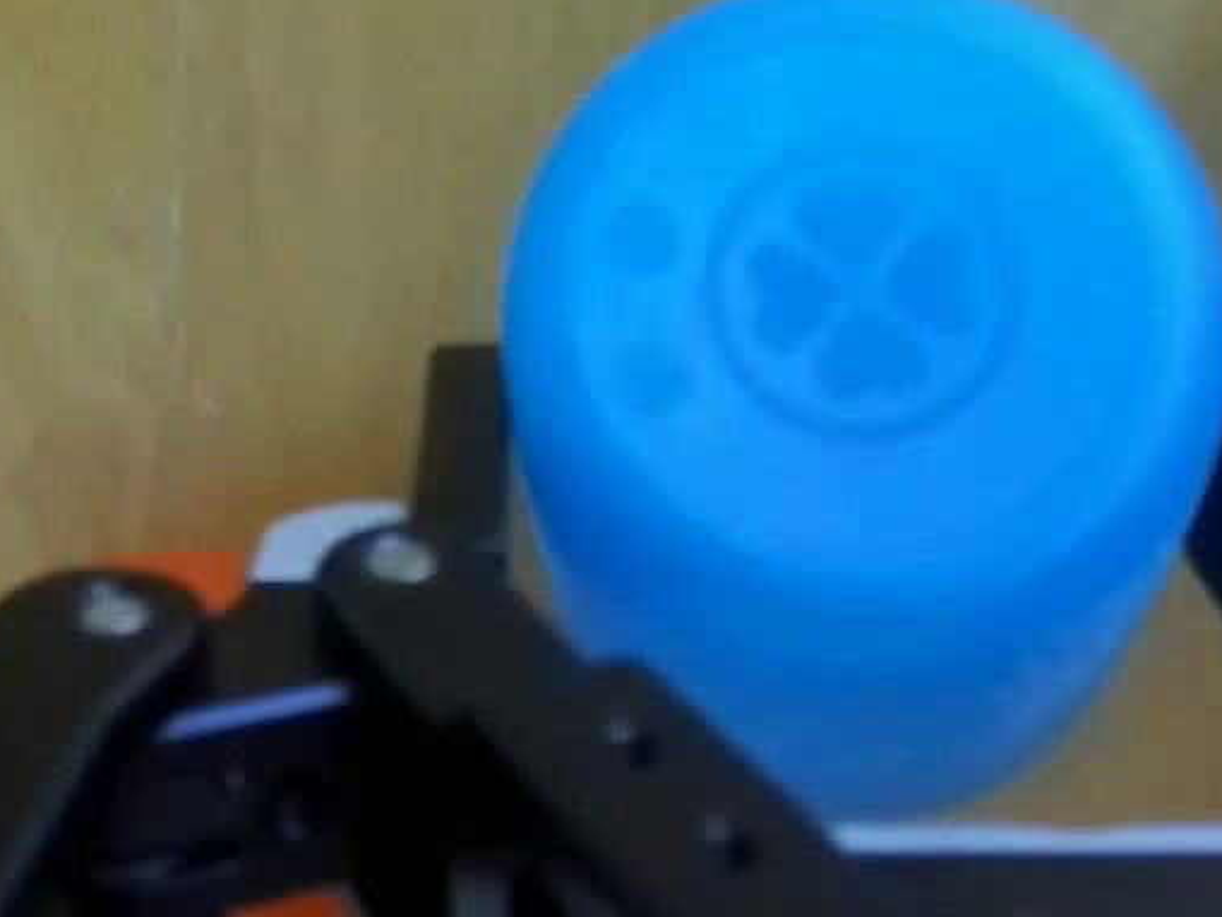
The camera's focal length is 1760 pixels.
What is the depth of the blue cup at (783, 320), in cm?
13.2
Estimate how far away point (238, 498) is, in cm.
26.9
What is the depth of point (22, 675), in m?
0.11
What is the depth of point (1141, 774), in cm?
24.8
